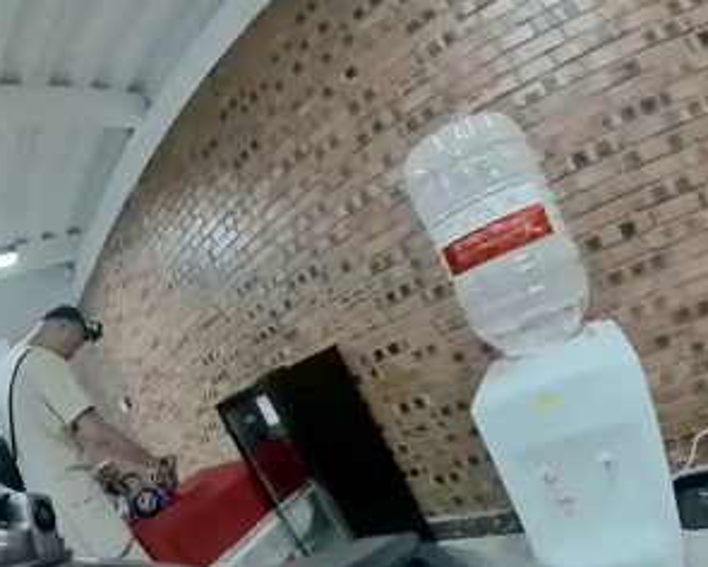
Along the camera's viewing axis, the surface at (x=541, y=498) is 52cm out.
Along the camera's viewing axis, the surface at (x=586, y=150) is 88cm out.
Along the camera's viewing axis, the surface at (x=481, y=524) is 120cm out.
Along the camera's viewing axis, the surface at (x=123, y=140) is 213cm out.
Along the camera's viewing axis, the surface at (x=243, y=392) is 120cm out.
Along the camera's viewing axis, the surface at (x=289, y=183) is 146cm out.
